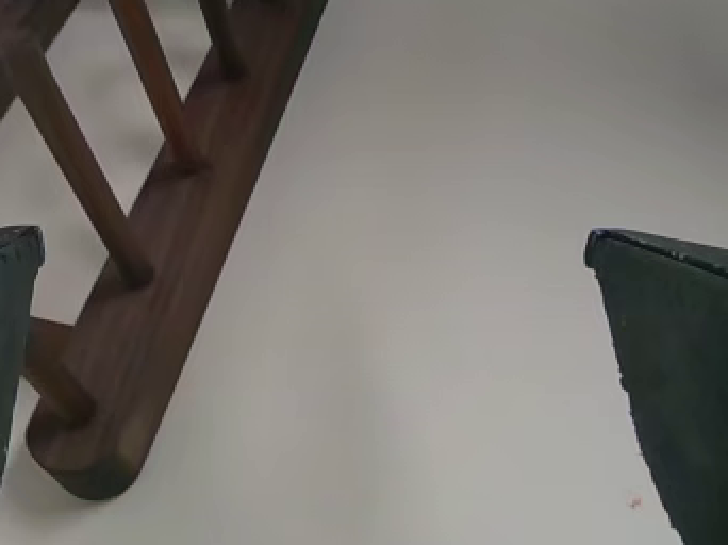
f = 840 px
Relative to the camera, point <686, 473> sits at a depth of 0.092m.
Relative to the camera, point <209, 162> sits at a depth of 0.204m.
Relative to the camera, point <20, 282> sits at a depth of 0.095m.
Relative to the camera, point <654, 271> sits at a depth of 0.098m.
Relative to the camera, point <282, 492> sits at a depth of 0.175m.
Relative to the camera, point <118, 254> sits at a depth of 0.176m.
